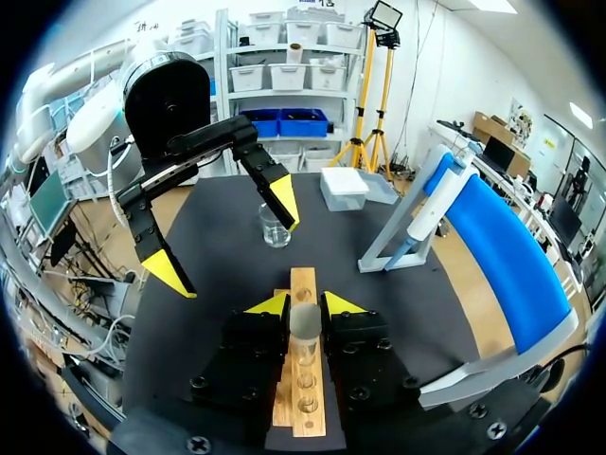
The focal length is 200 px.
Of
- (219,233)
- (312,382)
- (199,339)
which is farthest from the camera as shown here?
(219,233)

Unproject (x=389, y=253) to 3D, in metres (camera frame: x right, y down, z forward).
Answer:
(0.190, 0.073, 0.430)

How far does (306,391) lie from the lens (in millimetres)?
162

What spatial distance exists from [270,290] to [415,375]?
1.018 ft

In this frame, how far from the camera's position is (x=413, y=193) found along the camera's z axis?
27.0 cm

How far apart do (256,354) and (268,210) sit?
362mm

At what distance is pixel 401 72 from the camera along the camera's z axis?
64.21 inches

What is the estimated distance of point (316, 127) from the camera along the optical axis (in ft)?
5.163

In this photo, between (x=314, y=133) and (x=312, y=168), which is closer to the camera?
(x=314, y=133)

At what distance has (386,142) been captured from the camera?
2.259 meters

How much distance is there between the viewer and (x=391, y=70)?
5.347 ft

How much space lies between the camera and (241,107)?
1884 millimetres

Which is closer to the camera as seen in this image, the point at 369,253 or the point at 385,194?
the point at 369,253

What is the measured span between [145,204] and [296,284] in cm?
21.7

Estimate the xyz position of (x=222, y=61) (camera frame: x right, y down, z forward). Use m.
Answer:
(-0.684, -1.307, 1.123)

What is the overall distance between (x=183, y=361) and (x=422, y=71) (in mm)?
2954

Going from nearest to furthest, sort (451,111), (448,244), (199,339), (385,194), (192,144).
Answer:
1. (192,144)
2. (199,339)
3. (385,194)
4. (448,244)
5. (451,111)

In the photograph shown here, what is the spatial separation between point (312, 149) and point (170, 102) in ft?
6.925

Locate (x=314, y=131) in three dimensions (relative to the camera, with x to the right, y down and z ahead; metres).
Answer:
(0.067, -0.782, 1.605)

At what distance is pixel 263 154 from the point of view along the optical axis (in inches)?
6.25

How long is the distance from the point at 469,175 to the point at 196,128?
0.282 m

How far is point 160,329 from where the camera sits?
26.0cm
